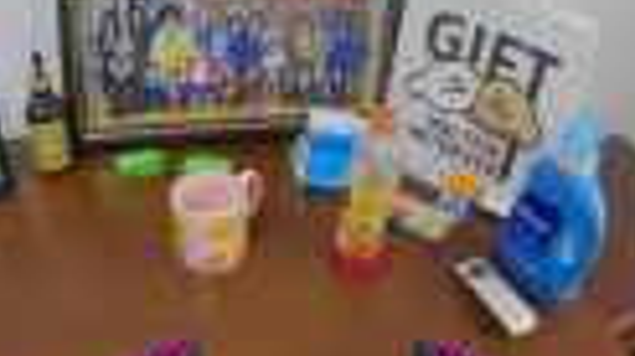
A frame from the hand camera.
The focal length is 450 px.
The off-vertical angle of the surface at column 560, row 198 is 8 deg.
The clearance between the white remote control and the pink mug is 0.274 meters.
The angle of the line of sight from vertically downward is 57 deg.
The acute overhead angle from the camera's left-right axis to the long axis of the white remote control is 66 deg.
